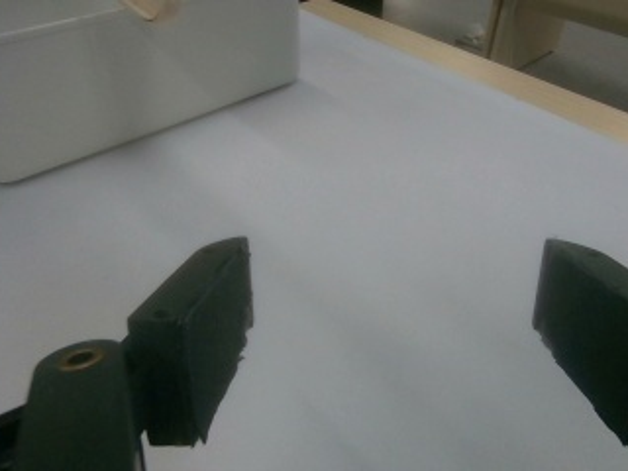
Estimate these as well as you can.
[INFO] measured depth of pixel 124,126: 13.2 in.
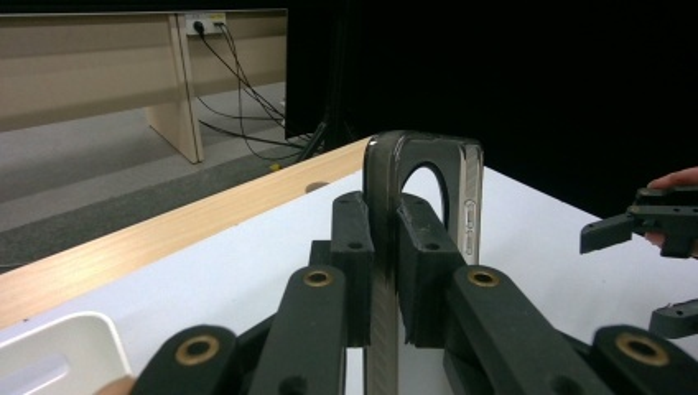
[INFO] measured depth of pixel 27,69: 45.6 in.
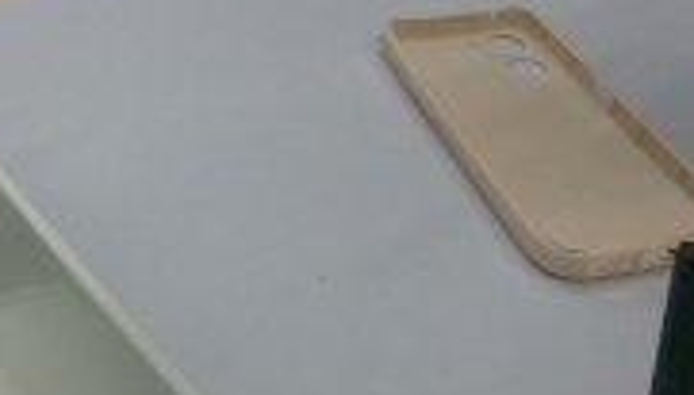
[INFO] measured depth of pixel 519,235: 12.3 in.
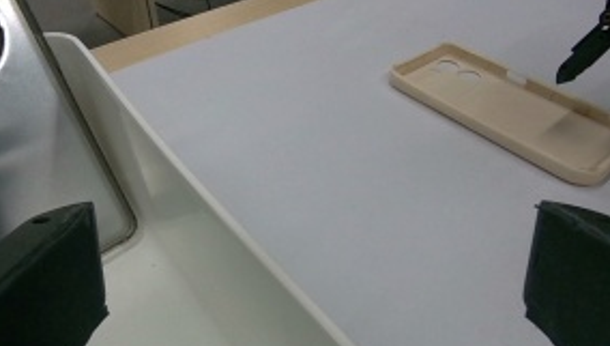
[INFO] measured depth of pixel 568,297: 3.4 in.
